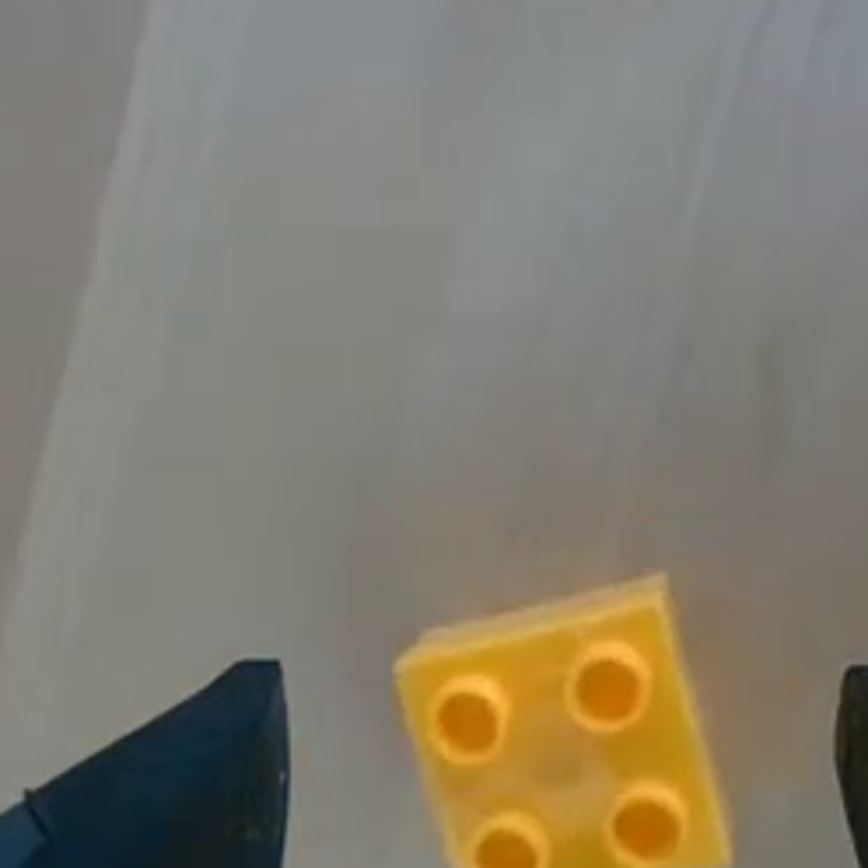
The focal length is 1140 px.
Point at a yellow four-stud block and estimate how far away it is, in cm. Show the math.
Pixel: (561, 743)
Edge pixels: (428, 788), (702, 717)
Span in the image = √((702 - 428)² + (788 - 717)²) = 283 px
Physical span ≈ 3.2 cm
Depth = focal length · physical span / span in the image = 1140 · 3.2 / 283 = 12.9 cm
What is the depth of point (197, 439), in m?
0.152
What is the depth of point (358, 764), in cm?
15.3
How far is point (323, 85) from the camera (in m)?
0.143
